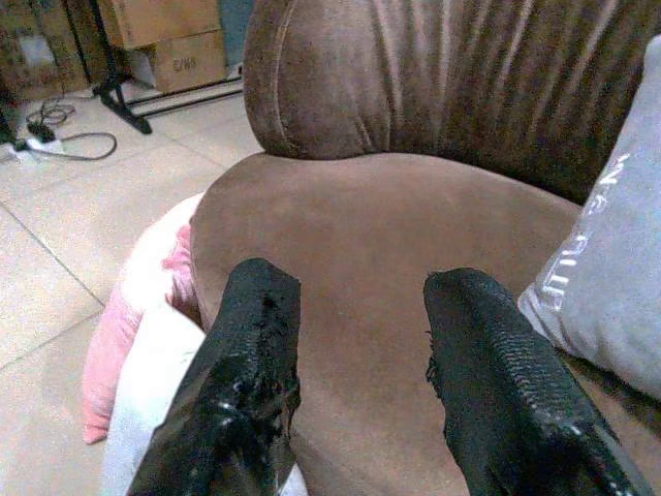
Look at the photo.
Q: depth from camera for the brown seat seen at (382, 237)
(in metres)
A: Approximately 0.485 m
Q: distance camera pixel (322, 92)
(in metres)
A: Approximately 0.618 m
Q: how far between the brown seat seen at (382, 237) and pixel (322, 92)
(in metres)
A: Approximately 0.265 m
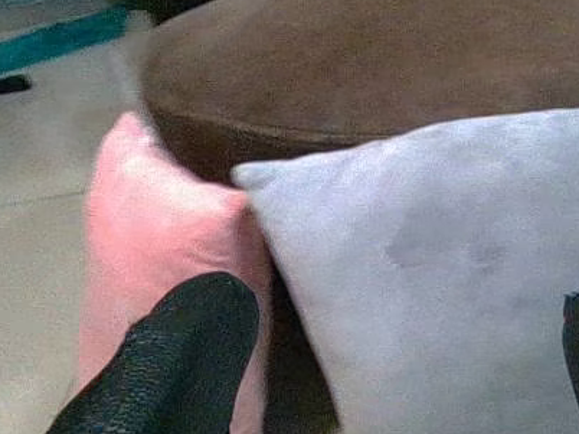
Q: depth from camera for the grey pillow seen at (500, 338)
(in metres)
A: Approximately 0.303 m
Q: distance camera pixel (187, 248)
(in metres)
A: Approximately 0.449 m
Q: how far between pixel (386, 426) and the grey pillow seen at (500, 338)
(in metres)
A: Approximately 0.108 m
